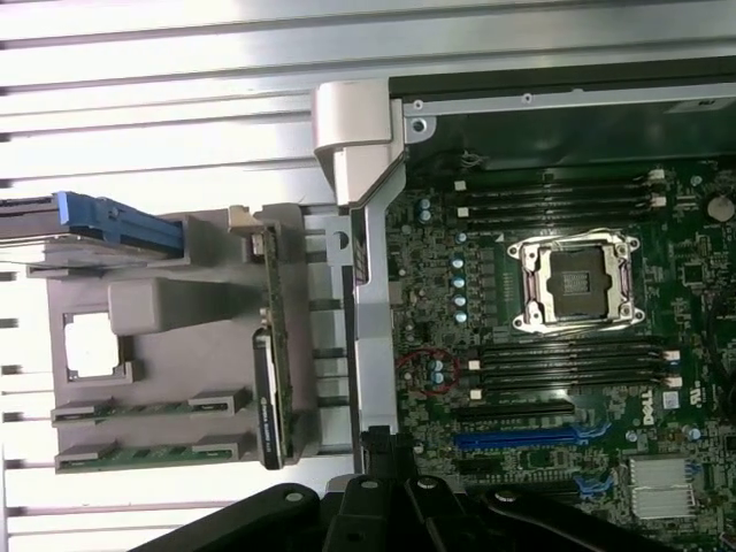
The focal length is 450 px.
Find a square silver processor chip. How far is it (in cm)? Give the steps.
Pixel: (576, 276)
Edge pixels: (523, 285), (631, 278)
Size in the image = √((631 - 523)² + (285 - 278)²) = 108 px
True size ≈ 8.3 cm
Distance from the camera = focal length × true size / size in the image = 450 × 8.3 / 108 = 34.6 cm
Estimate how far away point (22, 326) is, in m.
0.384
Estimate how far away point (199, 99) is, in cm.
38.5
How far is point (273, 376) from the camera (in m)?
0.293
